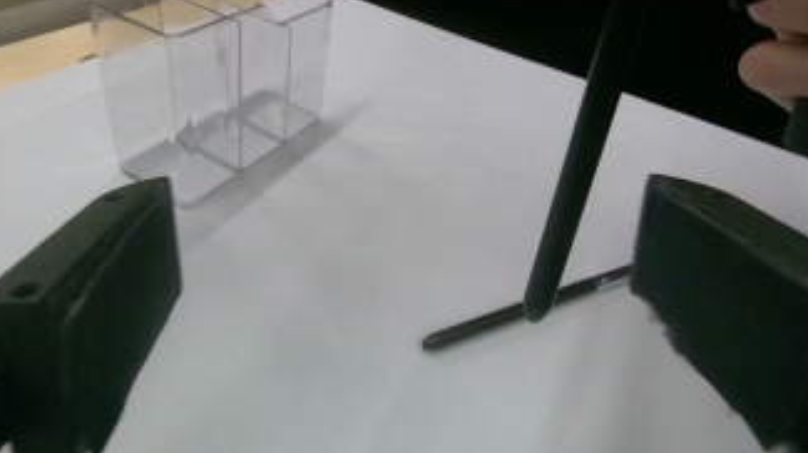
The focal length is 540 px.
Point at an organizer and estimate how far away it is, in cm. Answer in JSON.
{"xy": [207, 33], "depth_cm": 23.8}
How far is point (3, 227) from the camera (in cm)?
25.7
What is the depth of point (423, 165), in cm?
33.8
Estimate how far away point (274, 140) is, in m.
0.326
